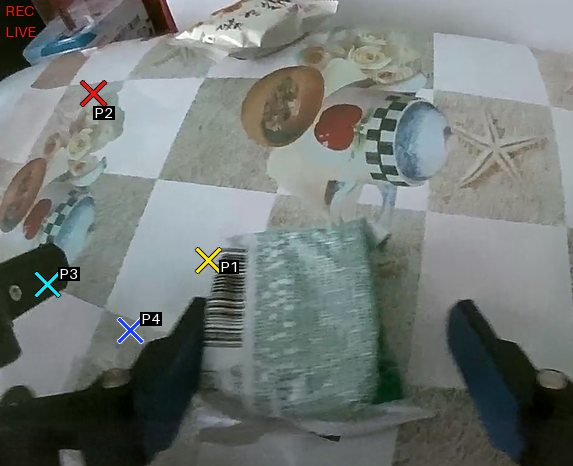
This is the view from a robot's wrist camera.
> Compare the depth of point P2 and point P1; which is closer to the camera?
It looks like point P1 is nearer.
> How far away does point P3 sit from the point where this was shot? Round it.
I'd estimate 12 centimeters.
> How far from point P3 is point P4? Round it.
Close to 4 centimeters.
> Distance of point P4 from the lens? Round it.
I'd say 14 centimeters.
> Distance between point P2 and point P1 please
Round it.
Close to 16 centimeters.
